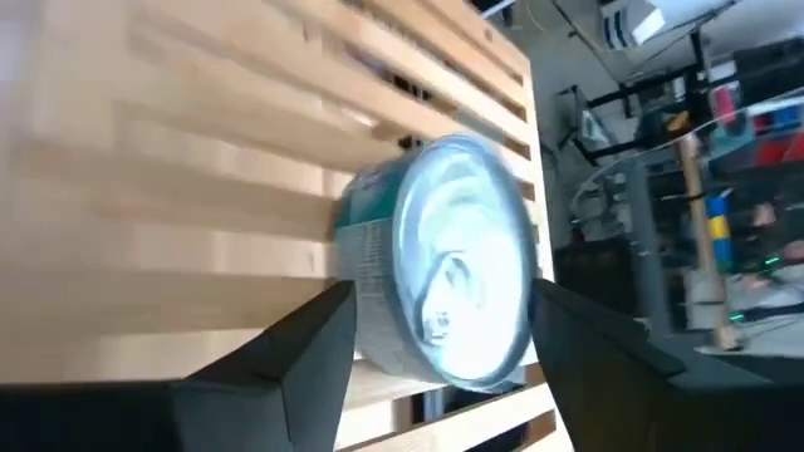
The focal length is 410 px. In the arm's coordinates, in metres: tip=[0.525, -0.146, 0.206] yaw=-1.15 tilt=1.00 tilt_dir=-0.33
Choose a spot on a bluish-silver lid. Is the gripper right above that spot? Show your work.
Bluish-silver lid: at (442, 279)
Going straight down, the gripper lands at: (422, 299)
Gap right in the picture ≈ 0.007 m
Gap up in the picture ≈ 0.007 m
Picture right, in the arm's axes = (cos(yaw), sin(yaw)) = (cos(-1.15), sin(-1.15)) = (0.408, -0.913)
Picture up, in the arm's axes = (-sin(yaw), cos(yaw)) = (0.913, 0.408)
Move = gap right · picture right + gap up · picture up = 0.007 · (0.408, -0.913) + 0.007 · (0.913, 0.408) = (0.009, -0.004) m
Target = tip + move = (0.525, -0.146) + (0.009, -0.004) = (0.534, -0.150) m
Length of the move = √(0.009² + (-0.004)²) = 0.010 m
Lined up (within 0.02 m)? 0.010 < 0.02, so yes
